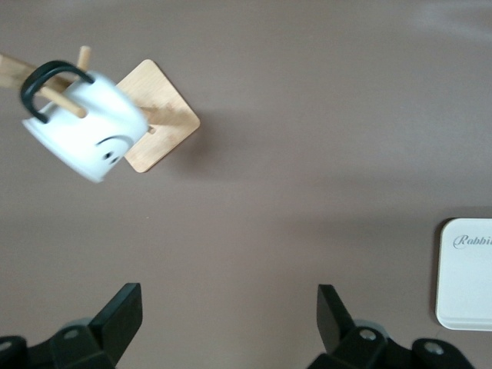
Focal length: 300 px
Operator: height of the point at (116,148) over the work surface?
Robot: 271 millimeters
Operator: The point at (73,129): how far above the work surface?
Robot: 300 millimeters
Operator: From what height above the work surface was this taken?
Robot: 582 millimeters
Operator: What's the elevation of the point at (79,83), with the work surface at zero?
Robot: 290 millimeters
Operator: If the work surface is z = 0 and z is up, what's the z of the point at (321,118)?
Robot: 0 millimeters
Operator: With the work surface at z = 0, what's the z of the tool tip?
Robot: 426 millimeters
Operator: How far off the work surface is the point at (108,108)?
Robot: 288 millimeters
